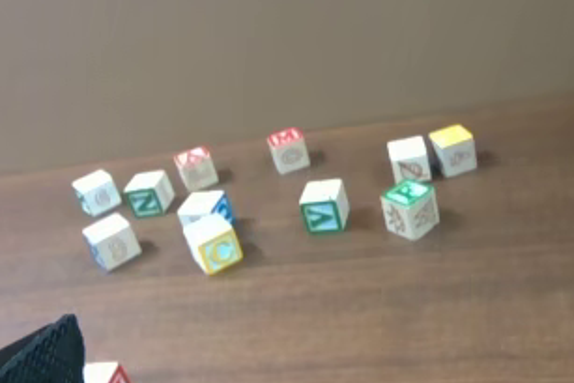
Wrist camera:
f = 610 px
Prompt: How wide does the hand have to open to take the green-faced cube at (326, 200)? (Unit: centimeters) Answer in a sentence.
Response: Side to side, the width of the green-faced cube at (326, 200) is about 3.7cm.

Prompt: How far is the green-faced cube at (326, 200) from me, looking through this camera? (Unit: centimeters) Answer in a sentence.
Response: The distance from the camera to the green-faced cube at (326, 200) is 45.9cm.

